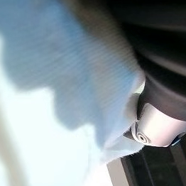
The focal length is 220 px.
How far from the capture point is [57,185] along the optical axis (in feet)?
0.22

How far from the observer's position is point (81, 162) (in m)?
0.07

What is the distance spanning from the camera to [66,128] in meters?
0.07

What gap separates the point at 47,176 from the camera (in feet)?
0.21

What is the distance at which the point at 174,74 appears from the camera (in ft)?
0.21

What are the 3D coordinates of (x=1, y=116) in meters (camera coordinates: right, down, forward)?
(-0.024, 0.006, 0.055)

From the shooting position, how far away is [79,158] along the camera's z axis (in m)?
0.07

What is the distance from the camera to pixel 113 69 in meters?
0.07

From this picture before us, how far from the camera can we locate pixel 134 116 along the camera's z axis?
0.302ft

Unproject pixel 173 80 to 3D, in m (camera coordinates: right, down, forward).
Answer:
(0.021, -0.003, 0.064)

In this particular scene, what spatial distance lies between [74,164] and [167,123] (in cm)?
3.8

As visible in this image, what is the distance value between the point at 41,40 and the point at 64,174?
4.2cm

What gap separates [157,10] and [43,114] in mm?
36

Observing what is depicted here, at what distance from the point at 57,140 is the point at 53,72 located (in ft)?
0.07

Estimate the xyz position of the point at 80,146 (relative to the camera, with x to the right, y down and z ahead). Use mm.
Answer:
(-4, 17, 70)

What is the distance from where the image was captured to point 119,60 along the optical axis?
6.8 cm
